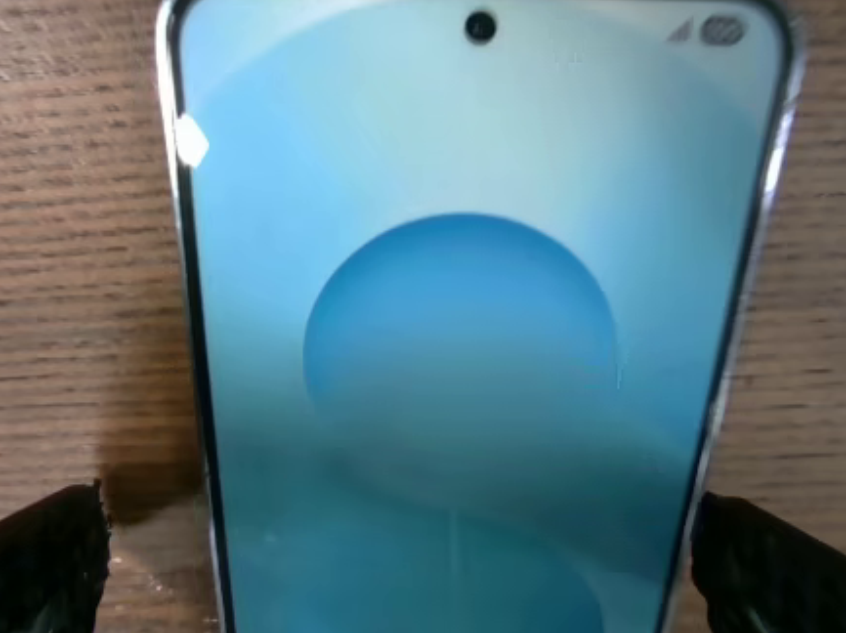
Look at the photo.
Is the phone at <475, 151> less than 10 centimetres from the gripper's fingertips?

Yes

